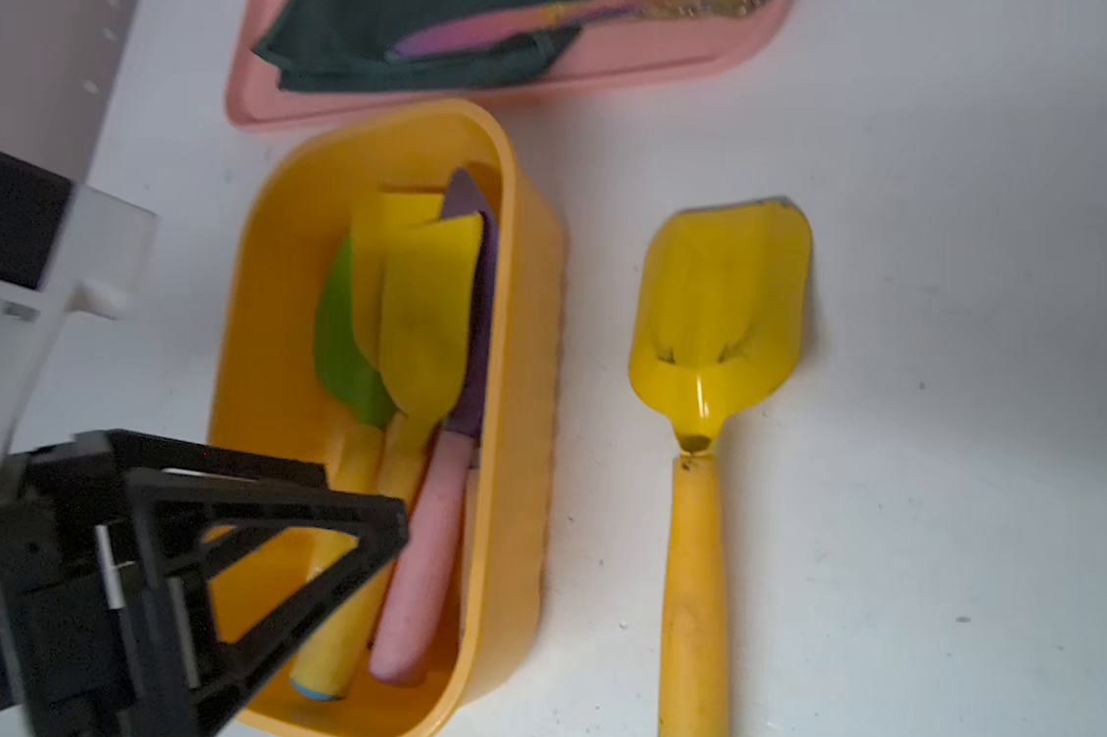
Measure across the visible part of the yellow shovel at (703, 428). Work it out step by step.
Actual span: about 19.0 cm
Endpoints: (658, 734), (737, 206)
Span in pixels = sqrt((737 - 658)^2 + (734 - 206)^2) = 534 px
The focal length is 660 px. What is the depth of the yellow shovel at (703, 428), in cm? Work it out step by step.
Depth = focal length * actual span / span in pixels = 660 * 19.0 / 534 = 23.5 cm
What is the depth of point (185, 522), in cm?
17.0
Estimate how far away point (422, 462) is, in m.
0.303
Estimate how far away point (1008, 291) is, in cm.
22.7
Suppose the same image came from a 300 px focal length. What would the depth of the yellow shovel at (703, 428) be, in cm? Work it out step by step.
Depth = focal length * actual span / span in pixels = 300 * 19.0 / 534 = 10.7 cm
